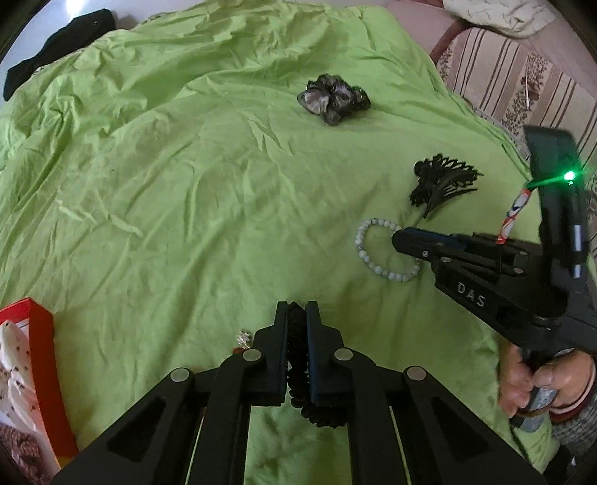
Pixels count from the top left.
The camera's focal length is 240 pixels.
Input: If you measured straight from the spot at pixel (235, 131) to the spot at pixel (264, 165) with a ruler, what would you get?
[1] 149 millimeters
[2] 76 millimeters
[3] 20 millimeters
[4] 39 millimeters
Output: 2
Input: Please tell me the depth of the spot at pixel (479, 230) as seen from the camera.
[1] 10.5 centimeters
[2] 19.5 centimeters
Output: 2
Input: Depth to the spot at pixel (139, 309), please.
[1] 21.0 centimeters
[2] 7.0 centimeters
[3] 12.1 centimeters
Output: 3
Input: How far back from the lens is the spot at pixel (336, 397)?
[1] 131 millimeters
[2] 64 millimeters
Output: 2
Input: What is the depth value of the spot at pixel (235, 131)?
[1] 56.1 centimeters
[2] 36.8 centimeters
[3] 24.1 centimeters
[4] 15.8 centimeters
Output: 3
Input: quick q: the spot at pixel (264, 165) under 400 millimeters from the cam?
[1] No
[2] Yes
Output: 2
